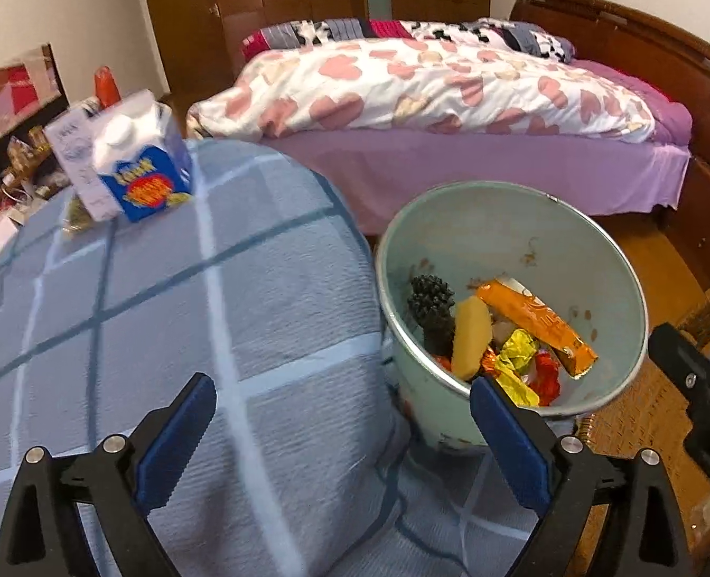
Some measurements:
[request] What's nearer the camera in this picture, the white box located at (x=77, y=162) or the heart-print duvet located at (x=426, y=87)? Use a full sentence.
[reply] Comparing how far the white box located at (x=77, y=162) and the heart-print duvet located at (x=426, y=87) are from the camera, the nearer is the white box.
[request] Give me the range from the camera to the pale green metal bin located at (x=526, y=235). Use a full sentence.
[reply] The distance between the lens and the pale green metal bin located at (x=526, y=235) is 29.9 cm.
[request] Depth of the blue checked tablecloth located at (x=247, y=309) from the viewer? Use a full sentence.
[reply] In this image, the depth of the blue checked tablecloth located at (x=247, y=309) is roughly 18.2 cm.
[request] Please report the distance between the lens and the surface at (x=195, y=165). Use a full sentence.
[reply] The surface at (x=195, y=165) has a depth from the camera of 30.7 cm.
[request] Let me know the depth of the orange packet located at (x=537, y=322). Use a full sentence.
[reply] From the viewpoint of this photo, the orange packet located at (x=537, y=322) is 26.9 cm away.
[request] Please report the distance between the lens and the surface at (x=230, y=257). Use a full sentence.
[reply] From the viewpoint of this photo, the surface at (x=230, y=257) is 21.3 cm away.
